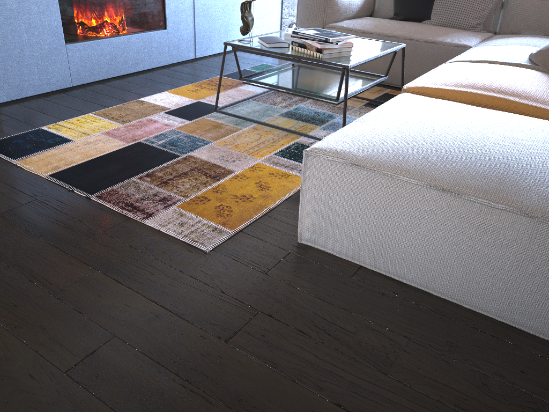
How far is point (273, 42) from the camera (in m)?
2.589
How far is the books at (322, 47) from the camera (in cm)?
246.9
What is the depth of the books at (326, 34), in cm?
244.4
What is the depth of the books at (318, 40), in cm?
245.2
